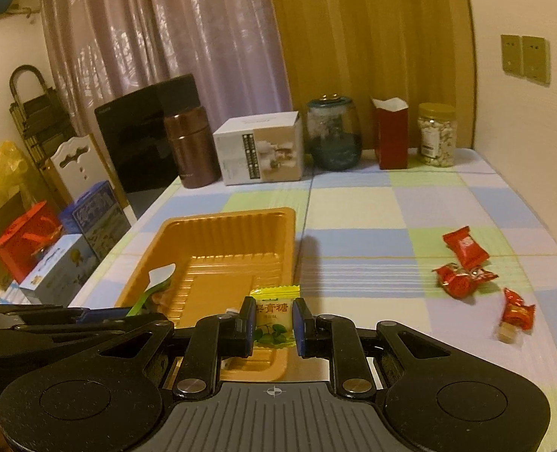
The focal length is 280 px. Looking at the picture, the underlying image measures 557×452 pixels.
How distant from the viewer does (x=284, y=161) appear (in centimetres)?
60.6

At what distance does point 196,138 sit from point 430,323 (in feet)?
1.99

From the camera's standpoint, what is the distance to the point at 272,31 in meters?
1.21

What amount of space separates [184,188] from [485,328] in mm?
695

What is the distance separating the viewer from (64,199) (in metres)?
1.11

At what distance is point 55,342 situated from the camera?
0.09 m

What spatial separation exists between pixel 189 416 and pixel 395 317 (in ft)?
0.99

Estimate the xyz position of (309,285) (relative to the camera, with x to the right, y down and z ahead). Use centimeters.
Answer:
(4.1, 7.8, 36.6)

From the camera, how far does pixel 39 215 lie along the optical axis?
88.8 centimetres

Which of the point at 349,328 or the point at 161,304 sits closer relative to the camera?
the point at 349,328

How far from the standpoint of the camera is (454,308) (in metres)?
0.28

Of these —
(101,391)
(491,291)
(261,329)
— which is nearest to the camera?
(101,391)

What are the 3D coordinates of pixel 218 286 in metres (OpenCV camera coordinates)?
(-0.086, 0.086, 0.391)

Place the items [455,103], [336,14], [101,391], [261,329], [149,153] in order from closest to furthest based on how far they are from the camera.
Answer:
[101,391] < [261,329] < [336,14] < [455,103] < [149,153]

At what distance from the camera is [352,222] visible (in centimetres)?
46.6

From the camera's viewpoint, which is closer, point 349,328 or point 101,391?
point 101,391

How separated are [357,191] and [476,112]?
449mm

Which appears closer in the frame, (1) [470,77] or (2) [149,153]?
(1) [470,77]

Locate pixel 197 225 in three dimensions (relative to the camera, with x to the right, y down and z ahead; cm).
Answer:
(-12.6, -0.1, 43.1)

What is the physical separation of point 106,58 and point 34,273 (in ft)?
4.88

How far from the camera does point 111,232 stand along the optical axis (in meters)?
0.91

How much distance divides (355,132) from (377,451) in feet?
2.07

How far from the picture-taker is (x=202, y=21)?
1.23m
